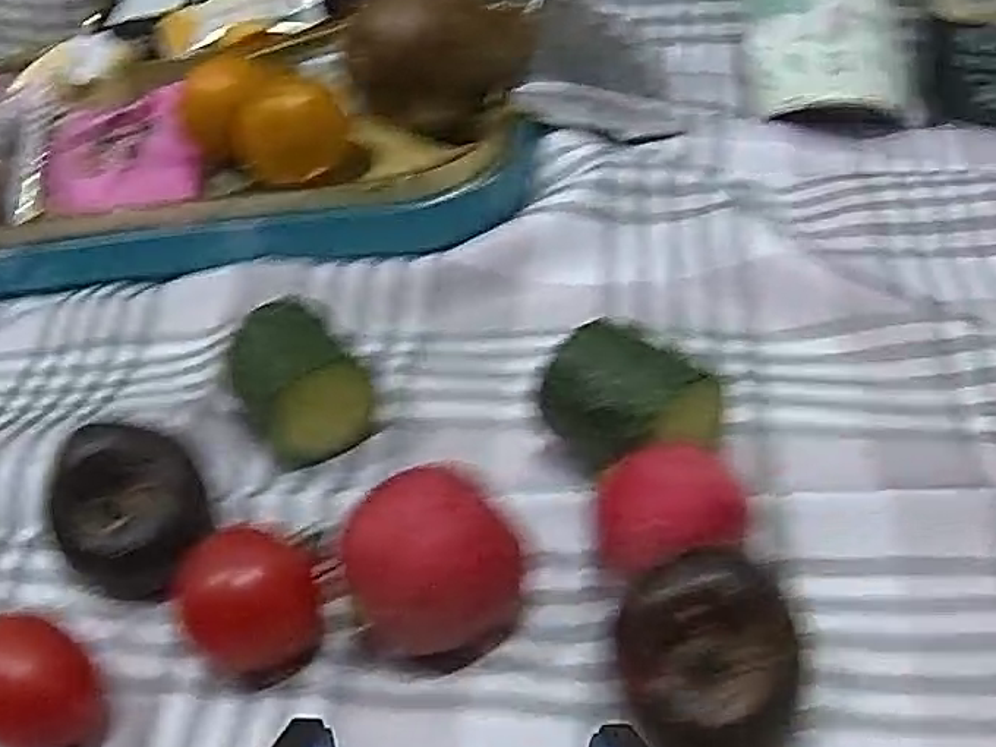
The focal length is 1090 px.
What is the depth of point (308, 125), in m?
0.335
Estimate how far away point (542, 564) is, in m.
0.254
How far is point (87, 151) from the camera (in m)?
0.381
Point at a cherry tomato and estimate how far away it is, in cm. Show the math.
Position in the image: (249, 585)
Edge pixels: (236, 526), (259, 675)
Span in pixels = √((259 − 236)² + (675 − 526)²) = 151 px
Actual span ≈ 3.3 cm
Depth = focal length × actual span / span in pixels = 1090 × 3.3 / 151 = 23.8 cm
